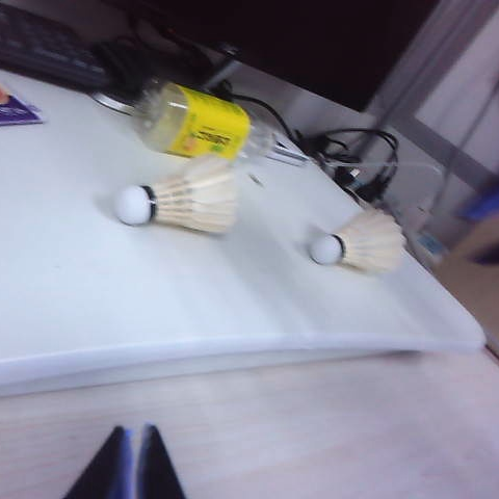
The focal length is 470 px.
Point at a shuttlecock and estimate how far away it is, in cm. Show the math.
Pixel: (368, 243)
Endpoints: (353, 267), (362, 212)
Size in pixels = sqrt((362 - 353)^2 + (267 - 212)^2) = 56 px
True size ≈ 5.5 cm
Distance from the camera = focal length * true size / size in pixels = 470 * 5.5 / 56 = 46.2 cm
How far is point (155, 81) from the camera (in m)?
0.455
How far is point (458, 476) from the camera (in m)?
0.394
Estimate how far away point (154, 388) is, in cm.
31.2
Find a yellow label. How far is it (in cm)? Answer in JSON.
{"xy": [215, 125], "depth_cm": 46.5}
